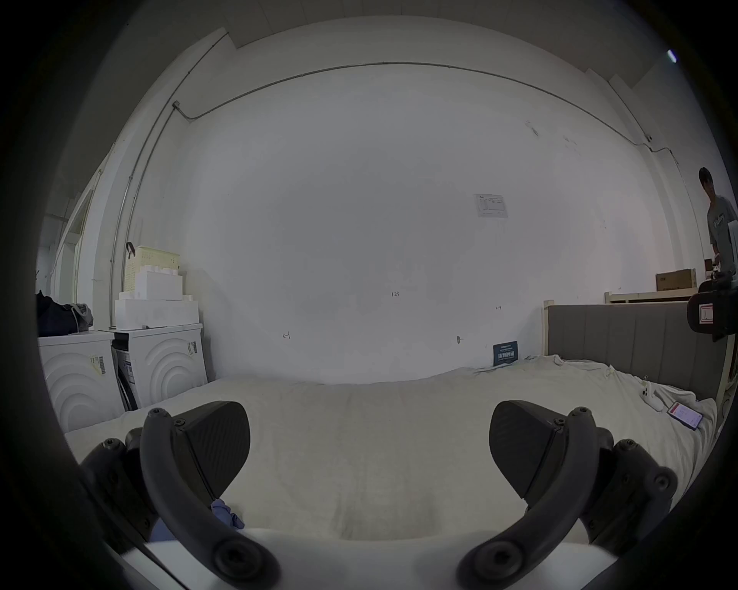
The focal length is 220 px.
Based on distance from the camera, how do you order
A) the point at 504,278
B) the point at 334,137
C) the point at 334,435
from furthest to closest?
the point at 334,137 → the point at 504,278 → the point at 334,435

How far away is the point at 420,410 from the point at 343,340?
59.6cm

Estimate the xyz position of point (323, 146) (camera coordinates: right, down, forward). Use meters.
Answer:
(-0.312, -1.004, 1.225)

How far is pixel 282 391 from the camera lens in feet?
3.098

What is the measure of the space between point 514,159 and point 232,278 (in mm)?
2139

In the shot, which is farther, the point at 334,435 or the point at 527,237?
the point at 527,237

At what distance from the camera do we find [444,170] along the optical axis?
1181 mm

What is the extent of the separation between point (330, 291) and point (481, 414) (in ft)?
3.063

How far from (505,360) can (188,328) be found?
75.17 inches

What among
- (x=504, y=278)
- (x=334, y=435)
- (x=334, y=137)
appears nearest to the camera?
(x=334, y=435)

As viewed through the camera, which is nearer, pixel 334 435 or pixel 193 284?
pixel 334 435

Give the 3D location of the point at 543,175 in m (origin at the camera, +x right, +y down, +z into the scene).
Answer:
(1.324, -0.914, 1.139)

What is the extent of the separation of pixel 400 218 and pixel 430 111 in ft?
3.201

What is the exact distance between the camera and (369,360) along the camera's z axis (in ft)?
3.783

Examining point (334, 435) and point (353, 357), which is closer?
point (334, 435)

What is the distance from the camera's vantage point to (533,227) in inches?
44.67

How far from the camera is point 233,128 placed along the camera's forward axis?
129.1 centimetres

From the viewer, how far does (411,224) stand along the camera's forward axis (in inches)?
46.38

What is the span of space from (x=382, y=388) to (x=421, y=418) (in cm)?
34.0

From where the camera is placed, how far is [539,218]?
1.133 metres

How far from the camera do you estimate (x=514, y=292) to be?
1127 mm

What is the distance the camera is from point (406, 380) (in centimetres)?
113.1

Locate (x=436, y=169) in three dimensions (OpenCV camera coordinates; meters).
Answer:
(0.416, -0.790, 1.183)
